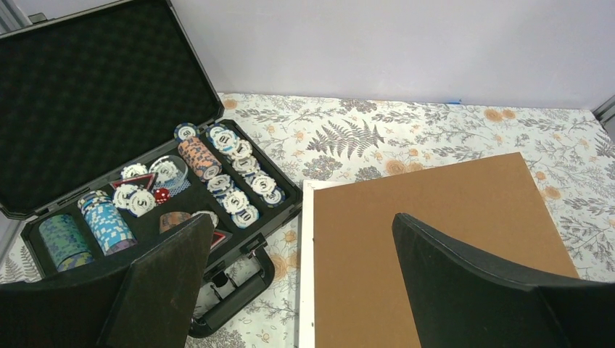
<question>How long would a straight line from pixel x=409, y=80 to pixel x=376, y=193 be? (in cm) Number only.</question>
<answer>29.6</answer>
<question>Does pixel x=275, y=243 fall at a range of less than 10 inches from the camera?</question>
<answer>No</answer>
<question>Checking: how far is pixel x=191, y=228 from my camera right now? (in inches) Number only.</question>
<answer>4.8</answer>
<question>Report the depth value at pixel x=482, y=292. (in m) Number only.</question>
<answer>0.074</answer>
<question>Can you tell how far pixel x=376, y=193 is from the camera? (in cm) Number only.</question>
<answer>48.4</answer>
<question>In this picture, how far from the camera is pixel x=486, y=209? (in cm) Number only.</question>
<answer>40.0</answer>
